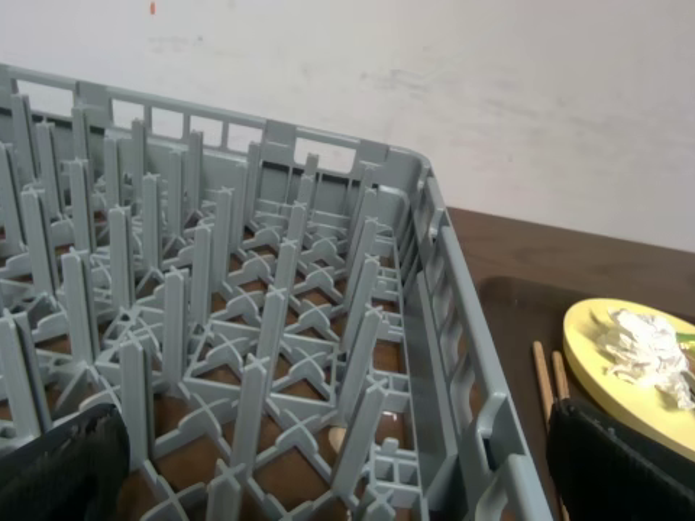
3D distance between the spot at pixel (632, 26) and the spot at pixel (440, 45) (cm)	21
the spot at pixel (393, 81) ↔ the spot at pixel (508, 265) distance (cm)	25
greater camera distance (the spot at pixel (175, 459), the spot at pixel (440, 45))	spot at pixel (440, 45)
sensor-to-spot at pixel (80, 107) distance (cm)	42
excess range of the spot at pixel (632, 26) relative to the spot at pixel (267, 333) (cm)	27
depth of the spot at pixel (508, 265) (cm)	52
